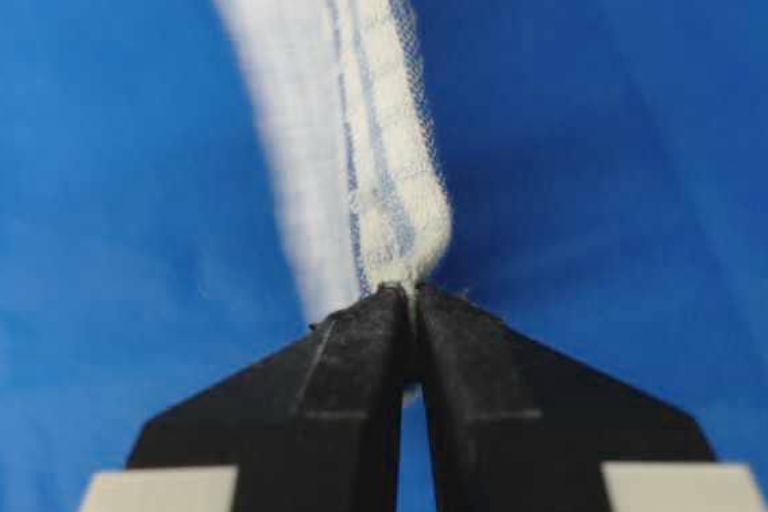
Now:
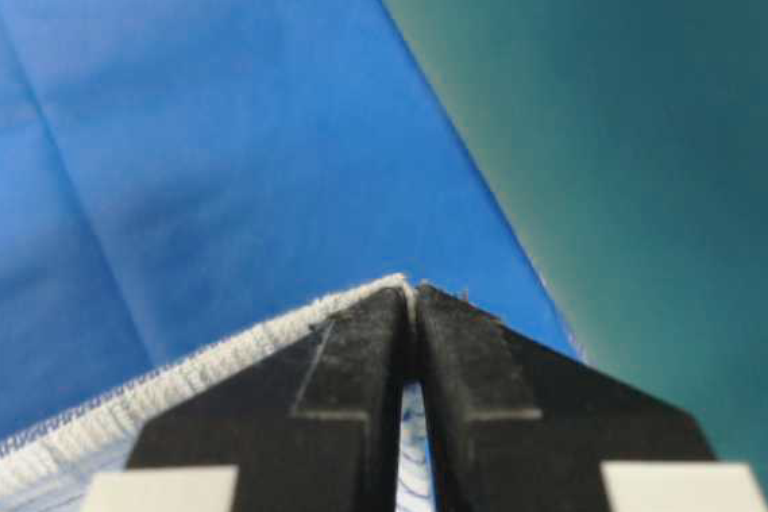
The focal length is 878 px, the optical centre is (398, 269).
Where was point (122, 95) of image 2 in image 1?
out of view
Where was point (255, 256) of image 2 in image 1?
out of view
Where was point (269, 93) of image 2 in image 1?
out of view
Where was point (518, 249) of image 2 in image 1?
out of view
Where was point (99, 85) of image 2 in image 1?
out of view
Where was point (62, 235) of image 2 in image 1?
out of view
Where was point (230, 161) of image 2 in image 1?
out of view
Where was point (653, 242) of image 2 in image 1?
out of view
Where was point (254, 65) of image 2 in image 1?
out of view
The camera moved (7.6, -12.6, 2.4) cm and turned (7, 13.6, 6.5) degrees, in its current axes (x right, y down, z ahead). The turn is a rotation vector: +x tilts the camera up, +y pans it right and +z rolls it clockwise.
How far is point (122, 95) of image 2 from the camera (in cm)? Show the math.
Match in image 1: out of view, so can't triangulate
Estimated depth ~ 40.5 cm
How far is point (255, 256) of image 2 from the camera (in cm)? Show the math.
Match in image 1: out of view, so can't triangulate
Estimated depth ~ 38.0 cm
